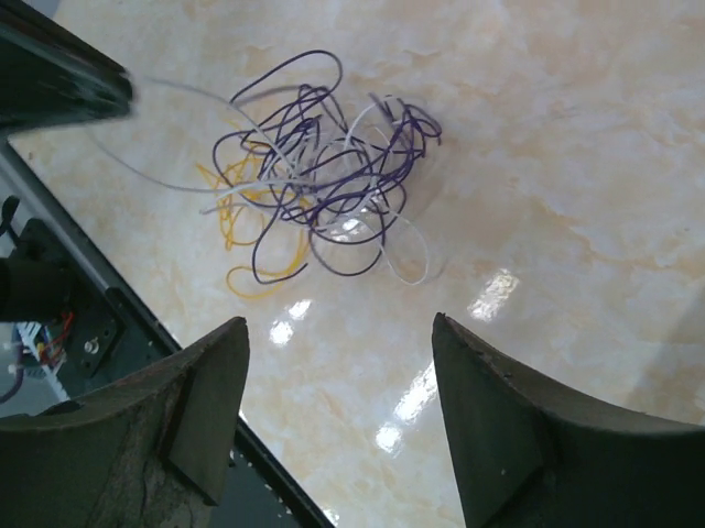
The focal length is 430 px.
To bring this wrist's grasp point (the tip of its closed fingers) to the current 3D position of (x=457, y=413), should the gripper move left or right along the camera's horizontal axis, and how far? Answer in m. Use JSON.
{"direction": "right", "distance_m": 0.033}

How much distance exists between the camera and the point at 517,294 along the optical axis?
267 millimetres

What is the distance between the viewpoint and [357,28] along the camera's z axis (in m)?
0.332

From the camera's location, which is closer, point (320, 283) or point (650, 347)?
point (650, 347)

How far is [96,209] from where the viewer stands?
44.9 cm

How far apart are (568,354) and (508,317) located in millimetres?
40

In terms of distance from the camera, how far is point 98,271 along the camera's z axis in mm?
434

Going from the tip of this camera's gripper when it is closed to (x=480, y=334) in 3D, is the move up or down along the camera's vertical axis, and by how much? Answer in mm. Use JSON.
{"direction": "down", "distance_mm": 23}

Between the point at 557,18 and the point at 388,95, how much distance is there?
0.386 feet

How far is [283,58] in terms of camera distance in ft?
1.182

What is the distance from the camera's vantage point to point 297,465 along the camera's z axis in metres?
0.322

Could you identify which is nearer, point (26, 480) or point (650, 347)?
point (26, 480)

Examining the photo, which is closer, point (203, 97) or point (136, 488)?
point (136, 488)

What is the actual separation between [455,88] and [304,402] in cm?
25.0

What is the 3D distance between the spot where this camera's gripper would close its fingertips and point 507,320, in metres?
0.156

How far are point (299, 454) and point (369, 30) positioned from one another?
327 millimetres

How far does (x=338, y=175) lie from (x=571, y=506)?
289mm

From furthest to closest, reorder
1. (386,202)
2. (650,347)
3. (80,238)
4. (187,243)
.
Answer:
(80,238)
(187,243)
(386,202)
(650,347)

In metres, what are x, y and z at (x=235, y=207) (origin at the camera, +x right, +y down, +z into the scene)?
(-0.100, -0.052, 0.369)

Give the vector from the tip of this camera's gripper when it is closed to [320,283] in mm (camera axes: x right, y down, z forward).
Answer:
(-21, -8, 178)

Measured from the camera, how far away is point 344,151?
328 millimetres

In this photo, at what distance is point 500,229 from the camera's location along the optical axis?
10.81 inches

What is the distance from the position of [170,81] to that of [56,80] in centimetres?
31.7

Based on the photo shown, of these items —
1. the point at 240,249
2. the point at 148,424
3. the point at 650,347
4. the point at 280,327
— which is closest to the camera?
the point at 148,424

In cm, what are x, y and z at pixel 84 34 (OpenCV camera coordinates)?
(-30.5, -26.6, 48.6)

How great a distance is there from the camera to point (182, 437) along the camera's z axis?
0.086m

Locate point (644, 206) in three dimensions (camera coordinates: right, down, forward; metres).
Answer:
(0.166, -0.035, 0.242)
